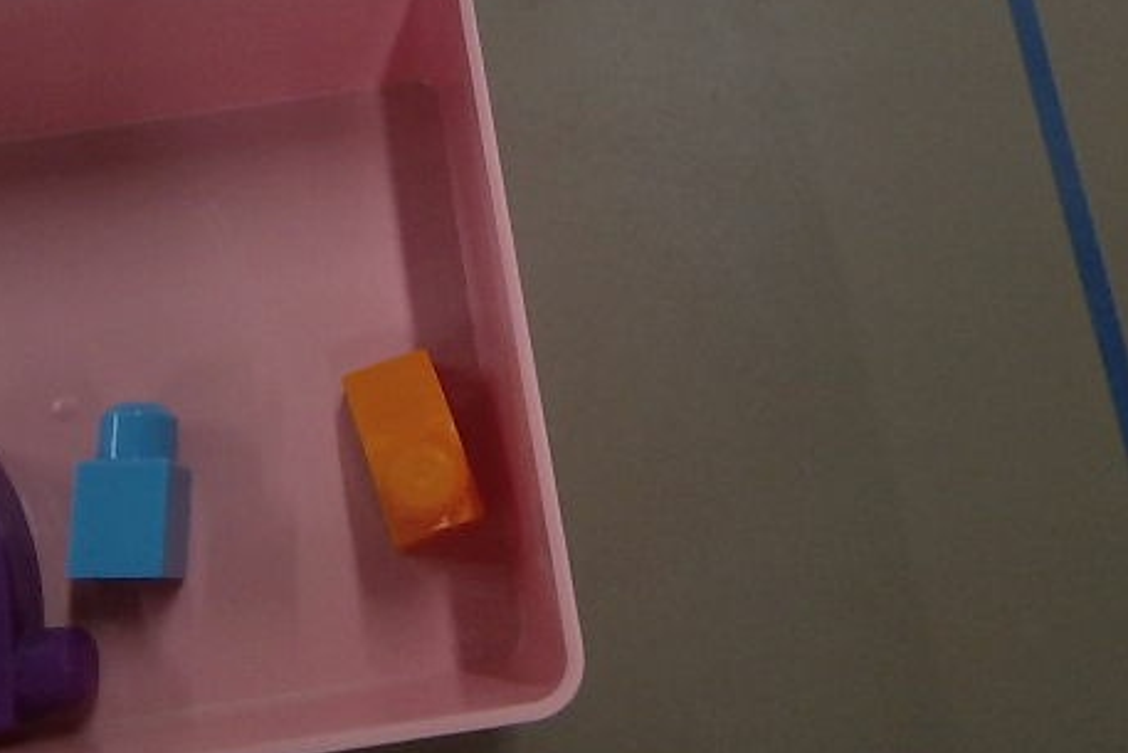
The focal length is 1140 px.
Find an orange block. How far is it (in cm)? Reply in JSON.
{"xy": [401, 413], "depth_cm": 37.8}
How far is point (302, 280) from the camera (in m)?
0.425
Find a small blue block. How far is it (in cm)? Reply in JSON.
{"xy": [132, 492], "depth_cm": 37.2}
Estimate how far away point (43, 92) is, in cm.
41.6
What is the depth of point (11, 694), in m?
0.355
